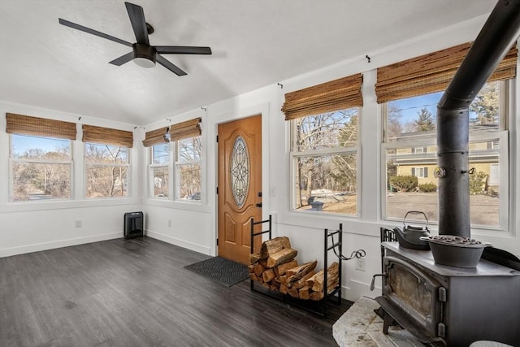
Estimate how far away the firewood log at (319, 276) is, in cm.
240.8
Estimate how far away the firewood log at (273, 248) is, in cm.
272.7
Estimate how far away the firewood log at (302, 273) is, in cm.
249.2
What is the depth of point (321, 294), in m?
2.256
